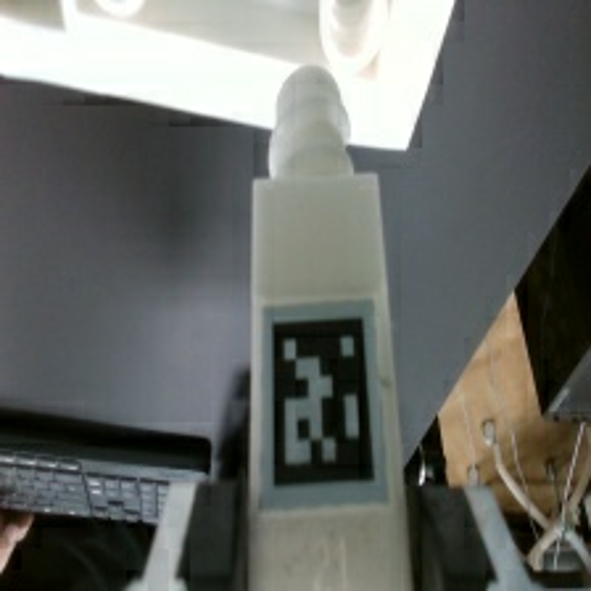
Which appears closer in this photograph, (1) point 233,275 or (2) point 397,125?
(2) point 397,125

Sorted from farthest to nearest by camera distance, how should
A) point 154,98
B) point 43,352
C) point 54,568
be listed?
point 54,568, point 43,352, point 154,98

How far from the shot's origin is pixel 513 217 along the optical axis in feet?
1.062

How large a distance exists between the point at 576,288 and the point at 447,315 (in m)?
0.917

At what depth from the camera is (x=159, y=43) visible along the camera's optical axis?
0.207 meters

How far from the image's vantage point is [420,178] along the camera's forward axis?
30.0 centimetres

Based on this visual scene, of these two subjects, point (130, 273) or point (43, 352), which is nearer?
point (130, 273)

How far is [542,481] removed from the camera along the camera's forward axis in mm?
2662

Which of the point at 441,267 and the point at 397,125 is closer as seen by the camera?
the point at 397,125

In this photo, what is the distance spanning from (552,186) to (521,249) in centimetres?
4.3

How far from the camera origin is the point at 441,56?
252 millimetres

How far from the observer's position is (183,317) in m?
0.372

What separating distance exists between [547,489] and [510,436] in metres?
0.611

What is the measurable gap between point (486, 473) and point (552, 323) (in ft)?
5.096

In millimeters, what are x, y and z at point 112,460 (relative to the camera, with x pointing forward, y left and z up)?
(473, 212, -108)

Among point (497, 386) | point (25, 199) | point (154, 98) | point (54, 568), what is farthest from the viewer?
point (497, 386)

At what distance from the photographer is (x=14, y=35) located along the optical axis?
8.20 inches

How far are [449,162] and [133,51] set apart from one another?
0.207 m

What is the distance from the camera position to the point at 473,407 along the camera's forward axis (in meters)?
2.209

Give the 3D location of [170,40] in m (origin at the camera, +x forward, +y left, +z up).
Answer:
(0.207, 0.064, 0.070)

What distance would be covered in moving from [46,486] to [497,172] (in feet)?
1.687

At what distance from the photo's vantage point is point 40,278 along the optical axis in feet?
1.109

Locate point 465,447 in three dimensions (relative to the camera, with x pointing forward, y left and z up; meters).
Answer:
(2.421, -0.960, -0.509)
